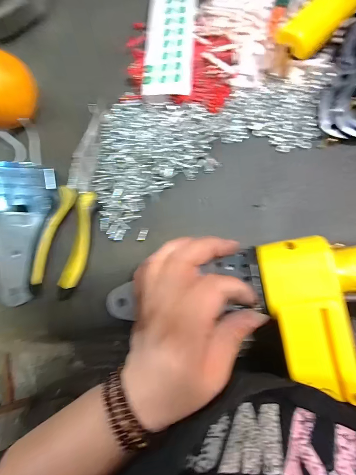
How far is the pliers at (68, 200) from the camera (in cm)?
26.1
